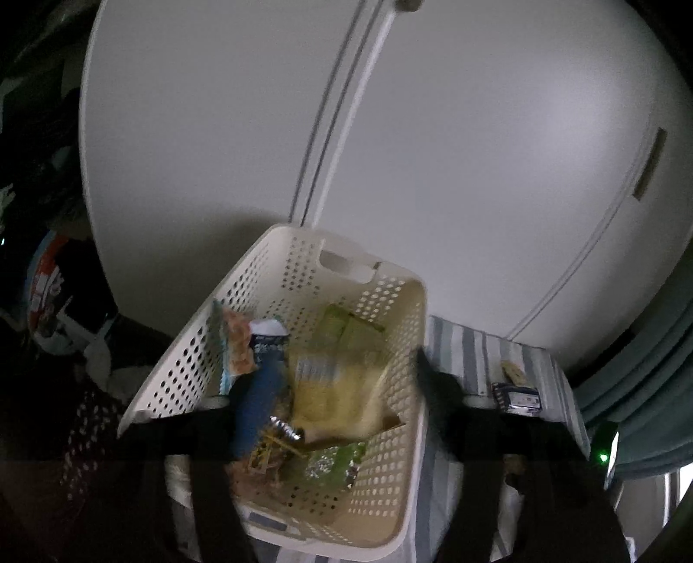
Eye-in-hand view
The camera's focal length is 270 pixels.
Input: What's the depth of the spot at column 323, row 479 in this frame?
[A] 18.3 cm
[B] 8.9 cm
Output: [A] 18.3 cm
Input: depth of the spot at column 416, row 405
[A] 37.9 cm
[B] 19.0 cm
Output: [B] 19.0 cm
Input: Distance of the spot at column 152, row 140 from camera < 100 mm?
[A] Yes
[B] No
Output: [B] No
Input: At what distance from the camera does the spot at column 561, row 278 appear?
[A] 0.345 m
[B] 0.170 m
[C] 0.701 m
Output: [A] 0.345 m
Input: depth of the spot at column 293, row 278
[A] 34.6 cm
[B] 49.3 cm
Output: [A] 34.6 cm
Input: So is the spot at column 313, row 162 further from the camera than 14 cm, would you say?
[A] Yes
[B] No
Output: [A] Yes
